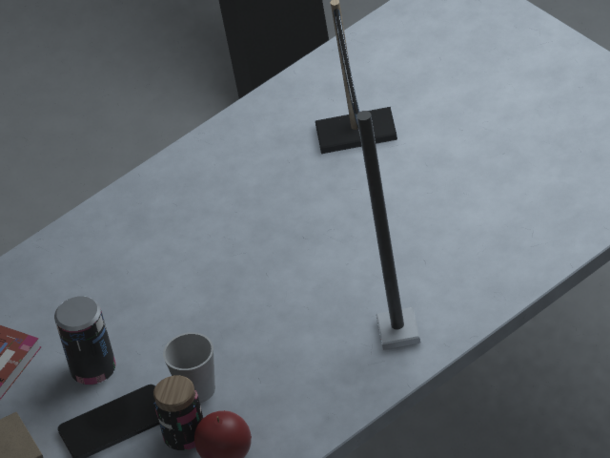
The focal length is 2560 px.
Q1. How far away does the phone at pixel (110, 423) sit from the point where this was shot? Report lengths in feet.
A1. 11.7

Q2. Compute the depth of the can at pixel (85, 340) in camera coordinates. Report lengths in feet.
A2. 11.7

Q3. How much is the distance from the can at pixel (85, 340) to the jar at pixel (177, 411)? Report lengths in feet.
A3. 0.6

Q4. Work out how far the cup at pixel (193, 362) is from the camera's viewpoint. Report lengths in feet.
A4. 11.8

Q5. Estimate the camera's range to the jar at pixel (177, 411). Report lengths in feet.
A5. 11.4

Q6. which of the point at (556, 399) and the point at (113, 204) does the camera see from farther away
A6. point at (556, 399)

